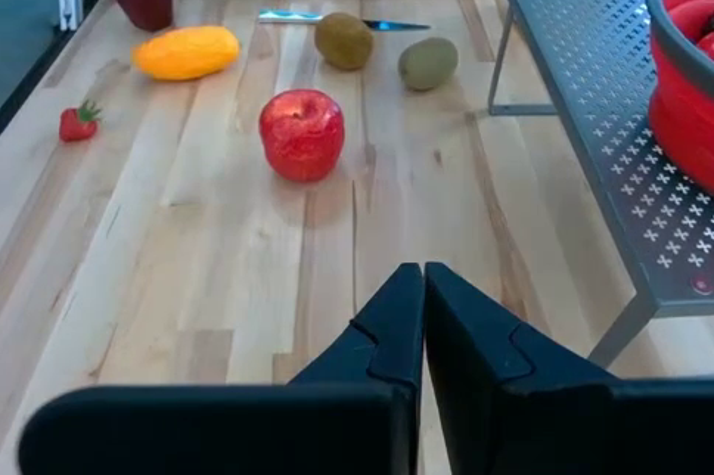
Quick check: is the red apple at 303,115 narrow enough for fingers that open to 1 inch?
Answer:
no
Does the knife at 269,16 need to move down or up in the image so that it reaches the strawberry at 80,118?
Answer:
down
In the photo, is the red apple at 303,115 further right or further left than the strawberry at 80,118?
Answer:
right
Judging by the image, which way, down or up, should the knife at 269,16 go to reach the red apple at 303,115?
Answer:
down
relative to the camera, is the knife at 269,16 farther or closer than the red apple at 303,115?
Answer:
farther
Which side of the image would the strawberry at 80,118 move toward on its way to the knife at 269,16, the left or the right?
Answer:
right
